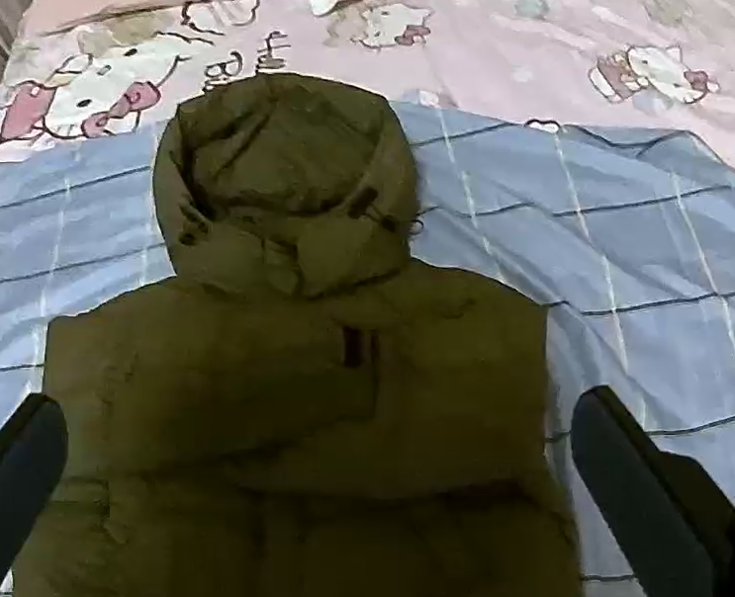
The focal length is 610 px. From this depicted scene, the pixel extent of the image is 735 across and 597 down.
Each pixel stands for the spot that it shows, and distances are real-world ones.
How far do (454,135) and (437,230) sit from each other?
17.6 centimetres

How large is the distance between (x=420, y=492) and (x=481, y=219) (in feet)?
1.213

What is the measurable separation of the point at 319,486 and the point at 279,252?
27.8 centimetres

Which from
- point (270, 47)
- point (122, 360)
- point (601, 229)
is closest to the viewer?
point (122, 360)

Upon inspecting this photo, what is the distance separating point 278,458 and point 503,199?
0.448 metres

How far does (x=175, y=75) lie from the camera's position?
100.6 cm

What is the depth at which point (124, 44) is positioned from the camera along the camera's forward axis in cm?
108.5

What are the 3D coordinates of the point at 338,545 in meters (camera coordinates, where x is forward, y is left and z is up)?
(0.578, 0.025, -0.249)

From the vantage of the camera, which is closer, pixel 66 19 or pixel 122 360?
pixel 122 360

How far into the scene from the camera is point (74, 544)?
1.901 ft

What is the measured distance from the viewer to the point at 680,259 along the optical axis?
726 mm

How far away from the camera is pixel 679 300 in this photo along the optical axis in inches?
27.51

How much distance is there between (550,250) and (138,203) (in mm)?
589

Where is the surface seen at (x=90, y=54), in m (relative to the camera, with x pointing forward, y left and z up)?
(1.078, 0.565, 0.489)

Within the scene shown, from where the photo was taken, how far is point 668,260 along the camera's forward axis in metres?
0.728

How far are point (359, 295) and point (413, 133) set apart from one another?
29.4 centimetres

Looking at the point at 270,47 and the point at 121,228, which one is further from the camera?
the point at 270,47

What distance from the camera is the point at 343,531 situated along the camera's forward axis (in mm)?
585

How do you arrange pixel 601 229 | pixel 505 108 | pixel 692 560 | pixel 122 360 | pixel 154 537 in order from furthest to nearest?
1. pixel 505 108
2. pixel 601 229
3. pixel 122 360
4. pixel 154 537
5. pixel 692 560

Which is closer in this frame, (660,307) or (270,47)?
(660,307)

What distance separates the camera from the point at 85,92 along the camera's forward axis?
1.018 meters

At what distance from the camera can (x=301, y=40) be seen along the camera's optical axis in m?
1.033

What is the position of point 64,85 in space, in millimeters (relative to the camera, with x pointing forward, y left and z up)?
(1042, 597, 410)
